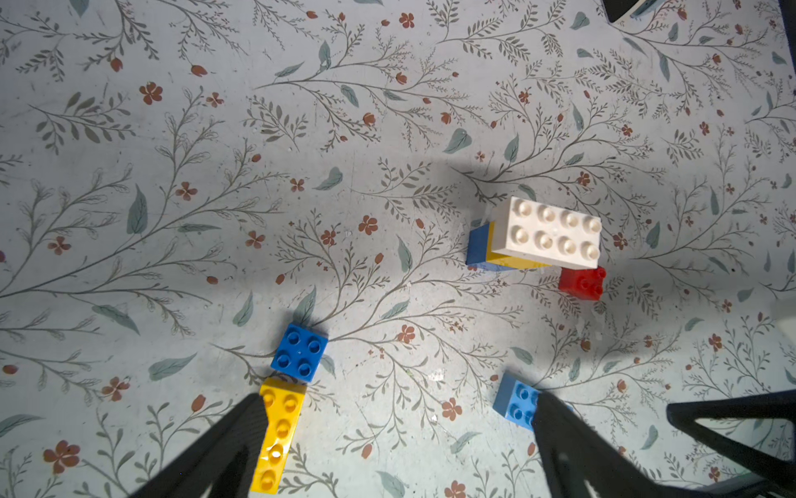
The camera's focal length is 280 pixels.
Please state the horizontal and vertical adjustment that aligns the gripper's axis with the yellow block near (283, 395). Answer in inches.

Left 3.3 inches and down 3.6 inches

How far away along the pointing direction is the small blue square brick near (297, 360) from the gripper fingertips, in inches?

3.4 inches

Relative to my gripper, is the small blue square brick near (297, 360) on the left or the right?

Left

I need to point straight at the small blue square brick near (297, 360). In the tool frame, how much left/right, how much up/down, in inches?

Left 2.9 inches and down 2.9 inches

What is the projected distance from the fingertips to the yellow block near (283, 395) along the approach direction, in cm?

7.4 centimeters

